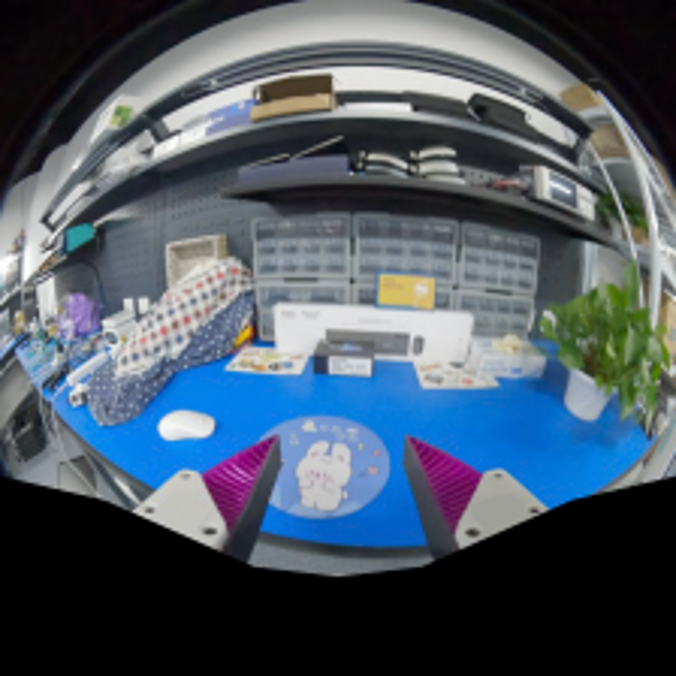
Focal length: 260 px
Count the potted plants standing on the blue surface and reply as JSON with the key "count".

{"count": 1}

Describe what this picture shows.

A fisheye view from behind an open gripper shows a blue-topped workbench with a white mouse, a round rabbit-print mat, boxes, patterned cloth and a leafy potted plant, with clear drawers and shelves behind.

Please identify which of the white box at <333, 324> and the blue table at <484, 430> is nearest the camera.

the blue table

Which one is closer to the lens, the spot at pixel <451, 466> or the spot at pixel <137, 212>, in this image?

the spot at pixel <451, 466>

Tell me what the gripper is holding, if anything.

Nothing, it is empty.

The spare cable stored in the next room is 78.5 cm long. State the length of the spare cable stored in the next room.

78.5 cm

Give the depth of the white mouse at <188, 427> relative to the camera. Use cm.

39.0 cm

